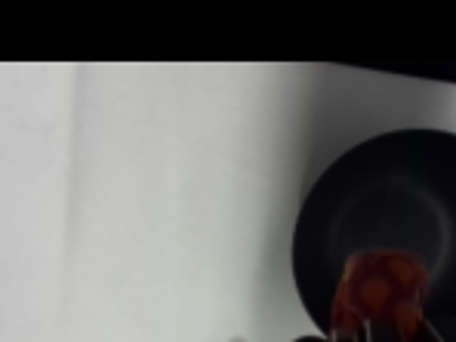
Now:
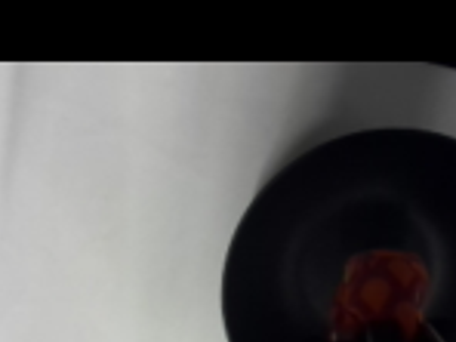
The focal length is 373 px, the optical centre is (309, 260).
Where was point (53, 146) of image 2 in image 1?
[151, 162]
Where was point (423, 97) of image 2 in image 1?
[427, 106]
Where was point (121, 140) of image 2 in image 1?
[201, 154]
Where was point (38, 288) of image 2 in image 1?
[140, 271]
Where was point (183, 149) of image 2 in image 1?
[247, 158]
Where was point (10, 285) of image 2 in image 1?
[119, 270]
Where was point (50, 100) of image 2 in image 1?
[149, 127]
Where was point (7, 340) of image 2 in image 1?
[117, 314]
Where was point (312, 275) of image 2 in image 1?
[350, 249]
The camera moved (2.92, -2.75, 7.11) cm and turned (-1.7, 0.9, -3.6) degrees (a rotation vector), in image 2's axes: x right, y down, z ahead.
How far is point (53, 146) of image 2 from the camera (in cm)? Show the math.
Same point in image 1: (151, 162)
Lens distortion: small
With the camera's turn undone = (151, 162) rotated by (1.7, -0.9, 3.6) degrees = (150, 139)
Shift in x = 150 - 53 = 97 px
Pixels from centre = 150 - 309 = -159 px
Depth = (focal length · move right - pixels from centre · move ahead) / shift = (373 · 2.92 - (-159) · 7.11) / 97 = (1089.16 - (-1130.49)) / 97 = 2219.65 / 97 = 22.9 cm
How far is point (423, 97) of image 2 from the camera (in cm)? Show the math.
Same point in image 1: (427, 106)
Lens distortion: small
With the camera's turn undone = (427, 106) rotated by (1.7, -0.9, 3.6) degrees = (432, 101)
Shift in x = 432 - 423 = 9 px, too small to triangulate
Depth ≈ 23.5 cm
